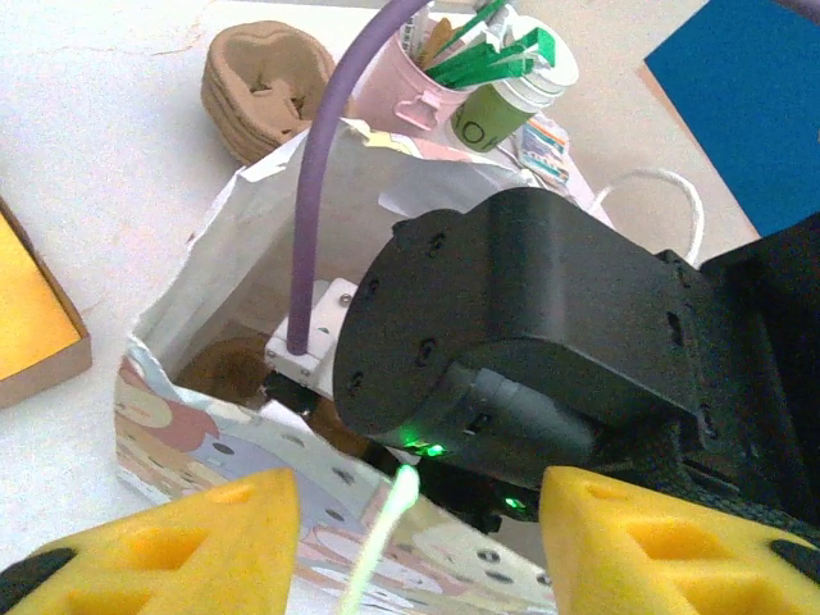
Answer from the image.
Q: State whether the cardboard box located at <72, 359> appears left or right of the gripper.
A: left
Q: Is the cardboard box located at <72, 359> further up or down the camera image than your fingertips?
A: up
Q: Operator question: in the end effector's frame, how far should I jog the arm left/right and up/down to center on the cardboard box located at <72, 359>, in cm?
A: 20.1 cm to the left, then 8.2 cm down
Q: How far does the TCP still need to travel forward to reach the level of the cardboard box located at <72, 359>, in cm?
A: 17.9 cm
